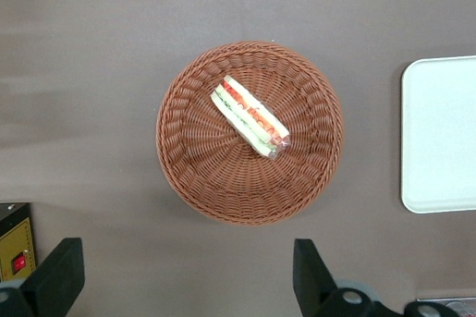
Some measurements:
Between the basket at (197, 171) and the sandwich, which is wider in real life?
The basket

which direction does the tray at (460, 134) need to be dragged to reach the basket at (197, 171), right or left?
Left

Pretend the robot grabs the sandwich and brings it to the tray at (460, 134). Does the gripper carry it left or right in the frame?
Right

which way does the sandwich move in the image to get to the basket at (197, 171), up or down?
Down

